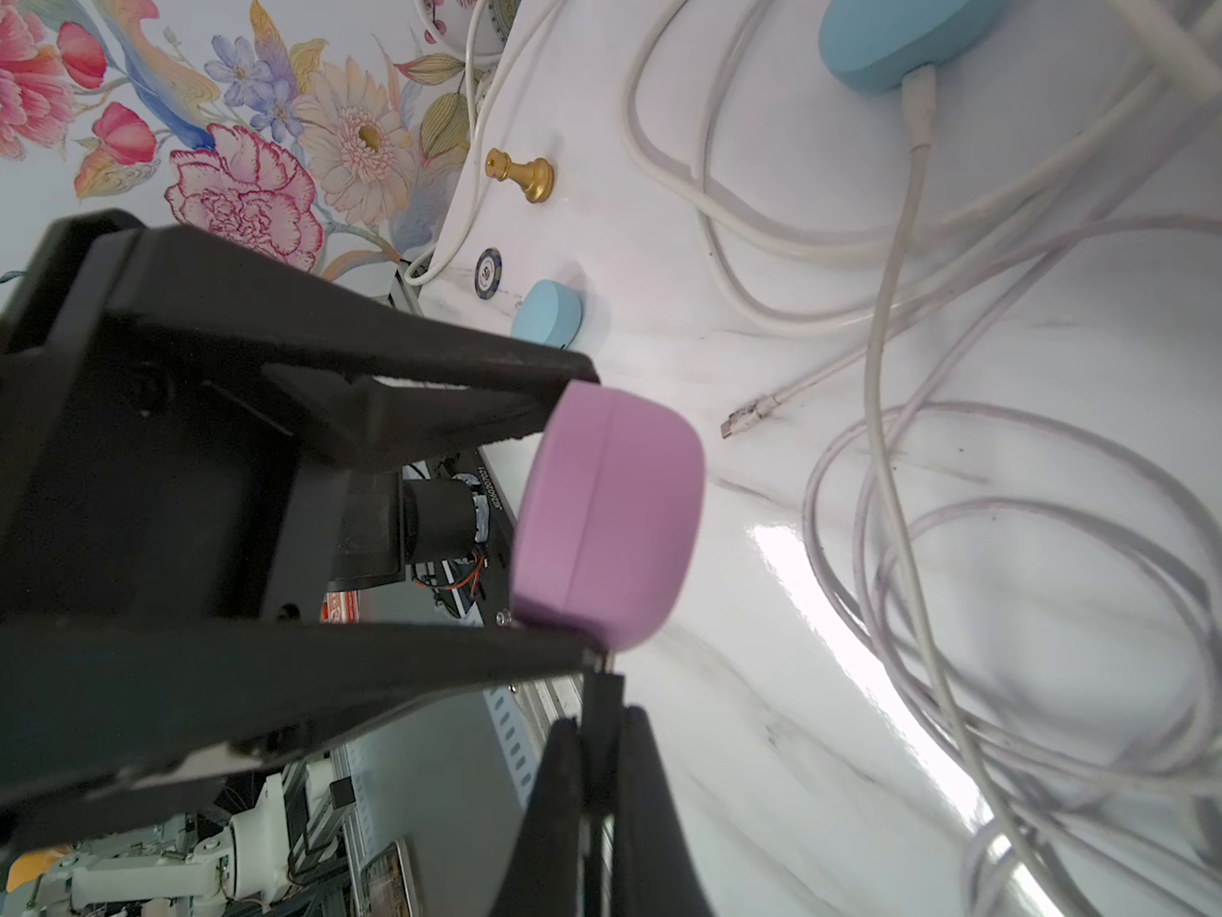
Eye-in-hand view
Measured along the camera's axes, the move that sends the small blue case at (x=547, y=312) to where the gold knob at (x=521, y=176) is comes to 2.0cm to the left, 9.9cm up and 3.3cm forward.
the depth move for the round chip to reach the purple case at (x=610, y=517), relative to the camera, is closer
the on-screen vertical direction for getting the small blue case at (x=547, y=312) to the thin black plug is down
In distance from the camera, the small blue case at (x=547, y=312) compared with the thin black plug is farther.
